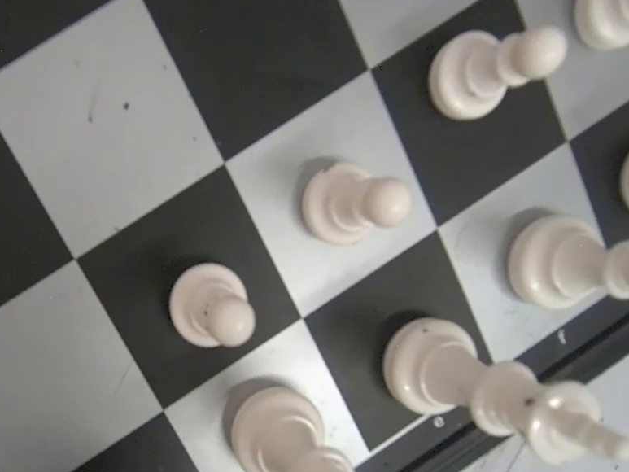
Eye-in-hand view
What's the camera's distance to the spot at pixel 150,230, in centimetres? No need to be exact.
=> 11 centimetres
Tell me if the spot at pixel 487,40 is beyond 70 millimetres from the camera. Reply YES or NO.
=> YES
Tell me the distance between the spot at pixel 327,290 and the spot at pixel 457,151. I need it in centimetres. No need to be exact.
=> 4 centimetres
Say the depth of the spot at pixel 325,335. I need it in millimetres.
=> 125 millimetres
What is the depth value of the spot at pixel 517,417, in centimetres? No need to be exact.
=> 10 centimetres
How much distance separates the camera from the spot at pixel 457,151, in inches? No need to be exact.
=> 5 inches
